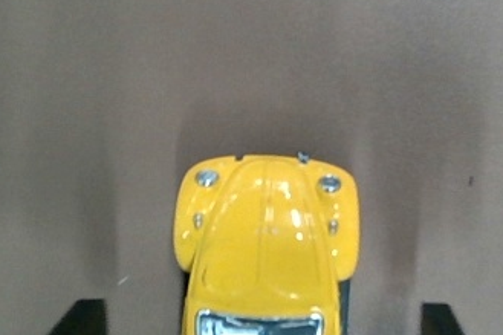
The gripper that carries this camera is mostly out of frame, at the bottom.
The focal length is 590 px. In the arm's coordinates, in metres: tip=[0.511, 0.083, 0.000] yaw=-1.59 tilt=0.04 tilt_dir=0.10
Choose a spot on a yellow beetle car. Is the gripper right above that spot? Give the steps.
Yellow beetle car: pixel (260, 323)
Going straight down, the gripper lands at: (269, 320)
Offset right in the image ≈ 0.000 m
Offset up in the image ≈ 0.014 m
Image right, in the arm's axes = (cos(yaw), sin(yaw)) = (cos(-1.59), sin(-1.59)) = (-0.019, -1.000)
Image up, in the arm's axes = (-sin(yaw), cos(yaw)) = (1.000, -0.019)
Move = offset right * image right + offset up * image up = 0.000 * (-0.019, -1.000) + 0.014 * (1.000, -0.019) = (0.014, 0.000) m
Target = tip + move = (0.511, 0.083) + (0.014, 0.000) = (0.525, 0.083) m
Length of the move = sqrt(0.014^2 + 0.000^2) = 0.014 m
Lined up (within 0.02 m)? 0.014 < 0.02, so yes
